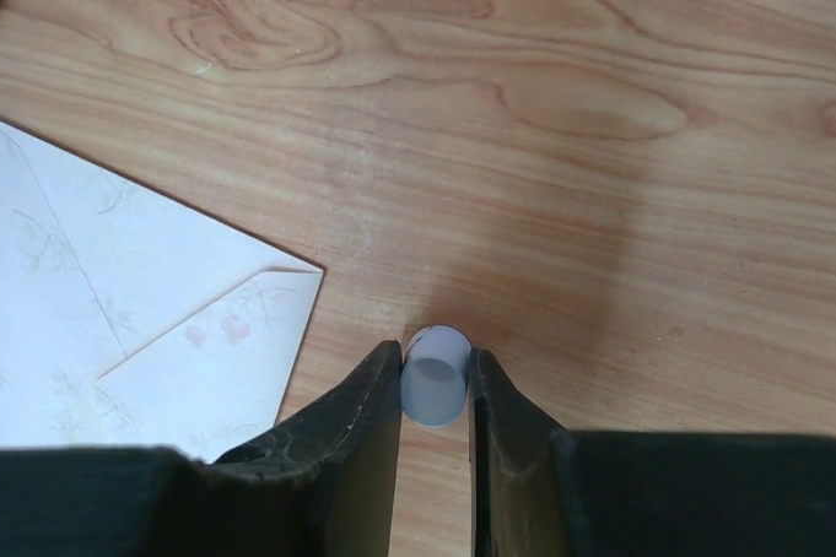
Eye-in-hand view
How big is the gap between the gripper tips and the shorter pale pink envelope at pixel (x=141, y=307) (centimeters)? Approximately 9.8 cm.
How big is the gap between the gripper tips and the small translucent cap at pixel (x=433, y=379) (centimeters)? Approximately 1.2 cm.
